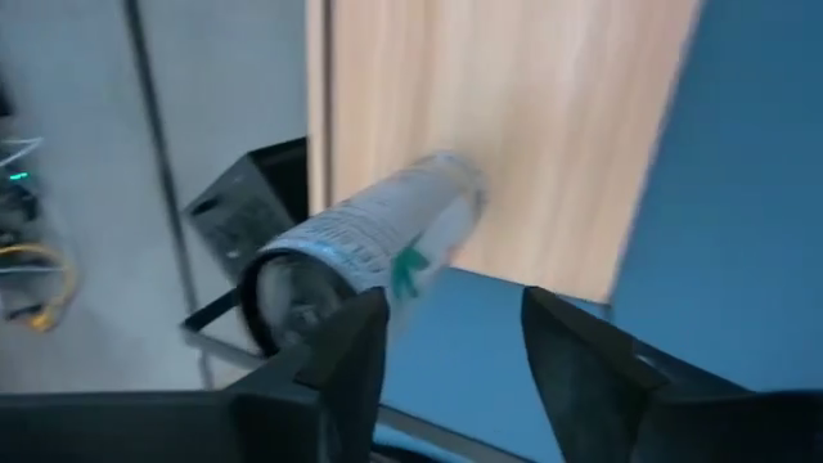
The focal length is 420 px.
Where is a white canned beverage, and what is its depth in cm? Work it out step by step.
Pixel: (378, 242)
Edges: (340, 203), (402, 320)
Span in pixels = √((402 - 340)² + (320 - 203)²) = 132 px
True span ≈ 4.9 cm
Distance from the camera = focal length · true span / span in pixels = 420 · 4.9 / 132 = 15.6 cm
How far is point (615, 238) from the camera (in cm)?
23.1
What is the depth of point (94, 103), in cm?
154.1
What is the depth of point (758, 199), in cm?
24.2
